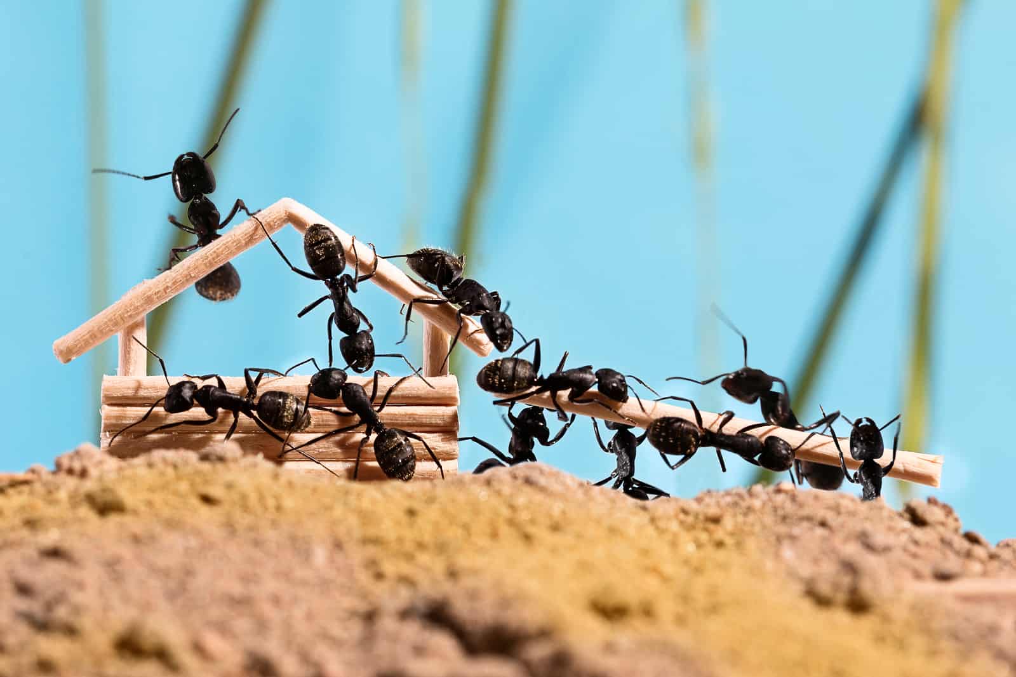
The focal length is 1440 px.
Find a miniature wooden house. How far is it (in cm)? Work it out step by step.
Pixel: (330, 451)
Opposite edges: (53, 348), (455, 382)
Apparent size = √((455 - 53)² + (382 - 348)²) = 403 px
True size ≈ 2.6 cm
Depth = focal length · true size / apparent size = 1440 · 2.6 / 403 = 9.3 cm
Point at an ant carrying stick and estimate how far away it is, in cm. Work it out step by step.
Pixel: (199, 213)
Opposite edges: (183, 155), (223, 299)
Apparent size = √((223 - 183)² + (299 - 155)²) = 149 px
True size ≈ 1.1 cm
Depth = focal length · true size / apparent size = 1440 · 1.1 / 149 = 10.6 cm
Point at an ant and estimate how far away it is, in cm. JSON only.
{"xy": [230, 402], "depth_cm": 9.1}
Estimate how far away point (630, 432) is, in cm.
9.4
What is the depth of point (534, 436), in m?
0.098
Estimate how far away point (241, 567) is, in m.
0.062
